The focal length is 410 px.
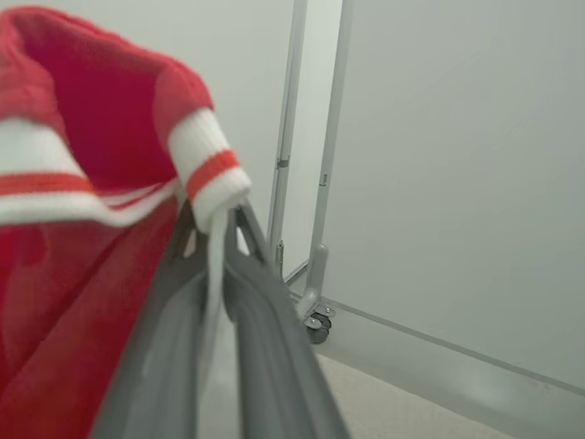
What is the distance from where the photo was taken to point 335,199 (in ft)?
3.342

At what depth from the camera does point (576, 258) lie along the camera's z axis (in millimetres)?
857

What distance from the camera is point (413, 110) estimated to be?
91.9 cm

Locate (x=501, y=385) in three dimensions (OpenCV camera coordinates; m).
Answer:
(0.441, 0.353, 0.982)

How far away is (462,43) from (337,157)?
0.340m

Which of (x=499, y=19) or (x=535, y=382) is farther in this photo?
(x=535, y=382)

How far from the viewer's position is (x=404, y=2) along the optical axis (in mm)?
857

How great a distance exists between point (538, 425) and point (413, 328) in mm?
301

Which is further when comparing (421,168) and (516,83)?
(421,168)

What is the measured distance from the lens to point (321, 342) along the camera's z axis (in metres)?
1.121

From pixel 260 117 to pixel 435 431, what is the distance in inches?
28.54

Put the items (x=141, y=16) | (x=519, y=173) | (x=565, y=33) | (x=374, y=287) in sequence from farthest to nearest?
(x=374, y=287)
(x=519, y=173)
(x=565, y=33)
(x=141, y=16)

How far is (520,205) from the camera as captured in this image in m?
0.875

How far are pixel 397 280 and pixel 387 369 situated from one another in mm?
239

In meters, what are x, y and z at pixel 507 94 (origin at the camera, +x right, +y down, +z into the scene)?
(0.411, -0.244, 0.833)

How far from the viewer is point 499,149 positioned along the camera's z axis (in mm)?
865

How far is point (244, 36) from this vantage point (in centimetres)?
85.8

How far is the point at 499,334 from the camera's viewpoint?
96.3cm

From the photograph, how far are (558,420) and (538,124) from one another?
0.606m

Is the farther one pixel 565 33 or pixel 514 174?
pixel 514 174

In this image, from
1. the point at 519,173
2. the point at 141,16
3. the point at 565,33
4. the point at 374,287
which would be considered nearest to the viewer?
the point at 141,16

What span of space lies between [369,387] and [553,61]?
2.190 ft

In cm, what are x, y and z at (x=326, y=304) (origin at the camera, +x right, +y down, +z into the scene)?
(8.1, 21.2, 109.0)
